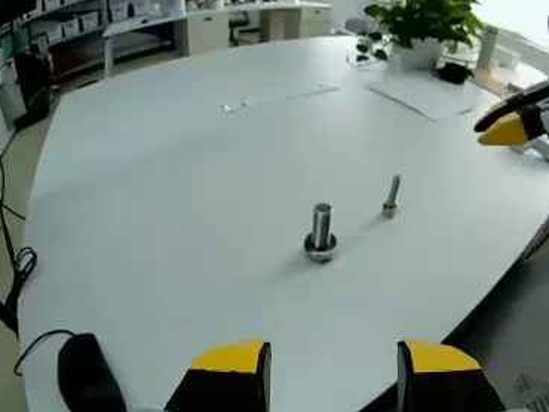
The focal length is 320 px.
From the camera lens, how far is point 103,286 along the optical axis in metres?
0.326

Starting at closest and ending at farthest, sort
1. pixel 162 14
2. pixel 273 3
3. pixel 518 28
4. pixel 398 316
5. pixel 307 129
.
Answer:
1. pixel 398 316
2. pixel 307 129
3. pixel 518 28
4. pixel 162 14
5. pixel 273 3

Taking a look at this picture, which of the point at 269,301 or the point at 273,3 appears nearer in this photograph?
the point at 269,301

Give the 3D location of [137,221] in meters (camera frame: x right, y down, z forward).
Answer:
(-0.192, 0.021, 0.408)

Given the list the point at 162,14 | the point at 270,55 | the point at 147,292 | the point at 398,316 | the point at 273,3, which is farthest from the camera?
the point at 273,3

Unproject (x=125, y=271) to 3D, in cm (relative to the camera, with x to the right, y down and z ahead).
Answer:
(-18.2, 7.7, 34.3)

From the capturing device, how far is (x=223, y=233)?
1.264 feet

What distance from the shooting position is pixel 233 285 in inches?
12.89

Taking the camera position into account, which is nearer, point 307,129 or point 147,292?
point 147,292

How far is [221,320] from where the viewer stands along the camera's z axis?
0.295 m

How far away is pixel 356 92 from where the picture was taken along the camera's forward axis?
73.7 centimetres

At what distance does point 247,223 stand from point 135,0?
5.910 metres

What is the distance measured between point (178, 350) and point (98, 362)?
8.7 centimetres

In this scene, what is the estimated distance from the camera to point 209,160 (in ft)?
1.673

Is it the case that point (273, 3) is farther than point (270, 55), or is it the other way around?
point (273, 3)

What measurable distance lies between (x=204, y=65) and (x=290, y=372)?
3.192ft

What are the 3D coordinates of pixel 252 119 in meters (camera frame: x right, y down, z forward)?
(-0.047, -0.174, 0.622)

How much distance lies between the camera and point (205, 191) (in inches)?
17.62

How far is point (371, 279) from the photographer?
12.67 inches

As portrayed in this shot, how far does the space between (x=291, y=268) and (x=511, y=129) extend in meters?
0.265

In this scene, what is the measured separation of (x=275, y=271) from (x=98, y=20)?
6.058 metres

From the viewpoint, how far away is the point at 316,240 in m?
0.330

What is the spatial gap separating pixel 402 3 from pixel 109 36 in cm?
281.1
